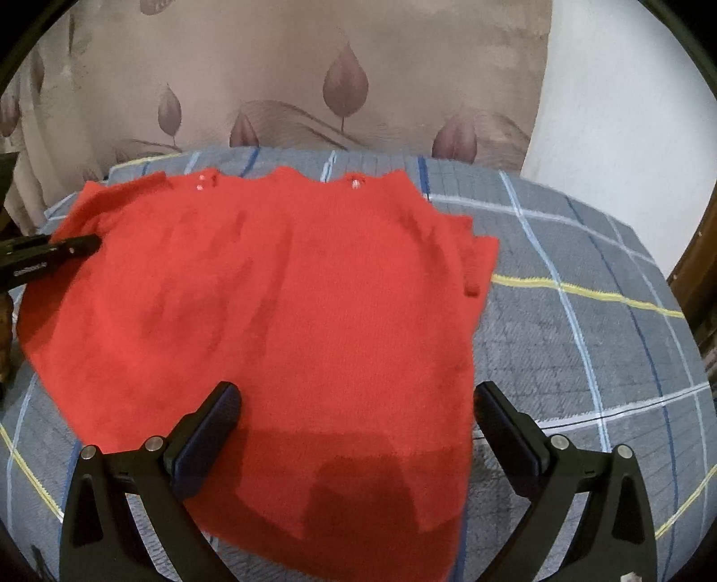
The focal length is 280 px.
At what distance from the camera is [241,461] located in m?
0.090

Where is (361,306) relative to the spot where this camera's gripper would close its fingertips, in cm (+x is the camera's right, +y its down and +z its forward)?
(0.1, -3.5, 0.9)

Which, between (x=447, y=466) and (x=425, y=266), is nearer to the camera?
(x=447, y=466)

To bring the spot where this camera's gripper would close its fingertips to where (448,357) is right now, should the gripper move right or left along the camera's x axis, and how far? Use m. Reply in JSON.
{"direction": "right", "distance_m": 0.039}

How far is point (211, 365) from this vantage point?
120 mm

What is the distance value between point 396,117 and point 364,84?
0.056 meters

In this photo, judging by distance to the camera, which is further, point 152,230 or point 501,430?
point 152,230

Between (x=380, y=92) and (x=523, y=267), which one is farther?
(x=380, y=92)

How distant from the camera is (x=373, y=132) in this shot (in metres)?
0.290

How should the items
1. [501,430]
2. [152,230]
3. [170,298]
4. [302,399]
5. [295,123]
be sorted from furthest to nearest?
[295,123] → [152,230] → [170,298] → [302,399] → [501,430]

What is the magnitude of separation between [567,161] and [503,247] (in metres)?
0.226

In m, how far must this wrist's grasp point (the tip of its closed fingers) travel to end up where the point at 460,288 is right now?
0.067

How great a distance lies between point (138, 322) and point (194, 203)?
11.7 centimetres

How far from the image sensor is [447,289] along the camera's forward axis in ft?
0.436

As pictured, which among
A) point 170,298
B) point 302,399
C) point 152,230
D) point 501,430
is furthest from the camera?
point 152,230

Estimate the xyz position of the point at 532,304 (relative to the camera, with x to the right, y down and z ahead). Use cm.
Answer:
(12.4, 0.0, 16.8)

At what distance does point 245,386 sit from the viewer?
0.373 ft

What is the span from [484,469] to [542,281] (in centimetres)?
15.4

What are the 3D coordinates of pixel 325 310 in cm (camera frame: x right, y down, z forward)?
(-1.6, 0.3, 13.8)

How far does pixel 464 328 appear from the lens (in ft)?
0.389

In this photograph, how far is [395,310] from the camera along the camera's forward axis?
0.137 meters

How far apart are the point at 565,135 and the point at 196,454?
0.450 m

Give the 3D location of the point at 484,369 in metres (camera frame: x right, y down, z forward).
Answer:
(0.069, 0.035, 0.136)

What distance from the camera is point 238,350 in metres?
0.125

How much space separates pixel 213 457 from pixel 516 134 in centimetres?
40.7

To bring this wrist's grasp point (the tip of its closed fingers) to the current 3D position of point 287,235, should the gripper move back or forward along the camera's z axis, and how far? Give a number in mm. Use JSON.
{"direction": "forward", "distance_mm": 37}

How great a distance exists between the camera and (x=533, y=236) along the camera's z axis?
0.732ft
